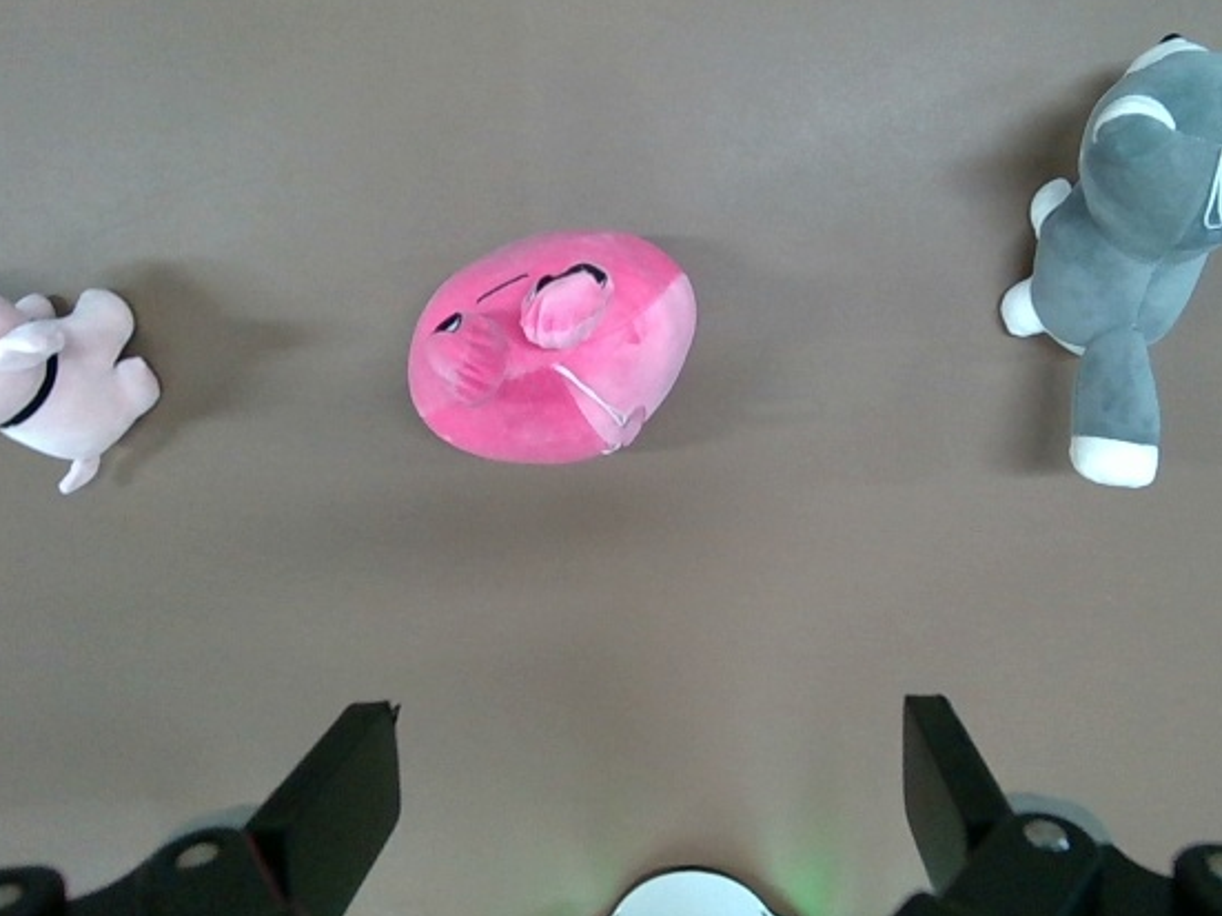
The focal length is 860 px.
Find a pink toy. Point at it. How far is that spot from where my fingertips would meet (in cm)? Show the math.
Where the fingertips would meet: pixel (651, 712), depth: about 16.4 cm
Pink toy: pixel (553, 342), depth: about 44.9 cm
Forward = object depth - fingertip depth = 44.9 - 16.4 = 28.5 cm
Right of the fingertips: about -7.0 cm
Down from the fingertips: about -9.0 cm
Straight-line distance = sqrt(forward^2 + right^2 + down^2) = sqrt(28.5^2 + (-7.0)^2 + (-9.0)^2) = 30.7 cm
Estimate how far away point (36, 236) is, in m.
0.625
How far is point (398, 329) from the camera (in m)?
0.637
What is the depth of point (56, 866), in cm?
73.0
